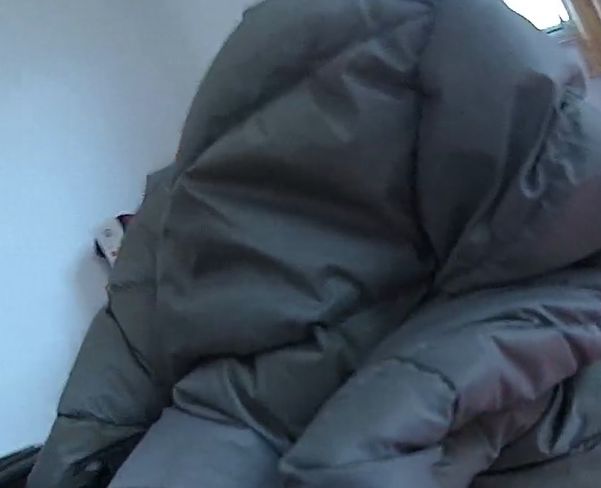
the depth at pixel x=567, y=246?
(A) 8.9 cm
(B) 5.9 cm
A
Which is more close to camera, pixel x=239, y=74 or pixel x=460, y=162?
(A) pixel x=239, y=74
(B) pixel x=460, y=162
B
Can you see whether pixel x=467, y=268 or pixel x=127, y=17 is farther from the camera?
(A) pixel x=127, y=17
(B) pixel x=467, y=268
A
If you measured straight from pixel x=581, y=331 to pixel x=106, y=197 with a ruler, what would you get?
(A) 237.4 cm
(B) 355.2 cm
A
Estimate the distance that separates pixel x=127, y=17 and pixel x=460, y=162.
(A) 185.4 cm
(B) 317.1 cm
B
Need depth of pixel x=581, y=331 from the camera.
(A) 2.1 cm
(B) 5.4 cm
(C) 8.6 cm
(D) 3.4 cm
C
